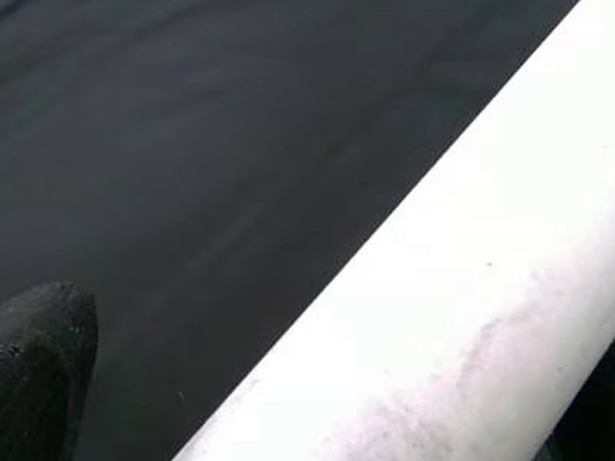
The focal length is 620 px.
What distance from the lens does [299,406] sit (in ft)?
0.23

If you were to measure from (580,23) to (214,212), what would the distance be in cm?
18.8

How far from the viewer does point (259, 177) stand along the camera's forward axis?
11.02 inches

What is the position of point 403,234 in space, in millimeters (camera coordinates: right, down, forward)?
(12, 1, 82)

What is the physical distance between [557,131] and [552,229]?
0.054 feet

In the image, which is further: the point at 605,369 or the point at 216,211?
the point at 216,211

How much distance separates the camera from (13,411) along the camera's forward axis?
0.224ft

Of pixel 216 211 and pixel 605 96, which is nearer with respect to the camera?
pixel 605 96

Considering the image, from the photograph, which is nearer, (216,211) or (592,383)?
(592,383)

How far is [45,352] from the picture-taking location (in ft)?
0.25

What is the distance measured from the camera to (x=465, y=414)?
66 millimetres

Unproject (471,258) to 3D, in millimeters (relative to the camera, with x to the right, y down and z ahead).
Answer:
(19, 3, 73)

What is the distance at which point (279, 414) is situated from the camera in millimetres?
69

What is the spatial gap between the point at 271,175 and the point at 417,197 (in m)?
0.20

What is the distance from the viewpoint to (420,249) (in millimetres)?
77

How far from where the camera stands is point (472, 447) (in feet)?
0.21

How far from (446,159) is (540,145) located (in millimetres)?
13

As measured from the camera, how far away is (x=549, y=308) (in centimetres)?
7.1

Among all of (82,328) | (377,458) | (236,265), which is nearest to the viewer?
(377,458)

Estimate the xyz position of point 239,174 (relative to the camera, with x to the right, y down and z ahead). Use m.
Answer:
(-0.032, -0.026, 0.285)

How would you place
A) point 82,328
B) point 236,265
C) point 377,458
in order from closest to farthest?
point 377,458 → point 82,328 → point 236,265
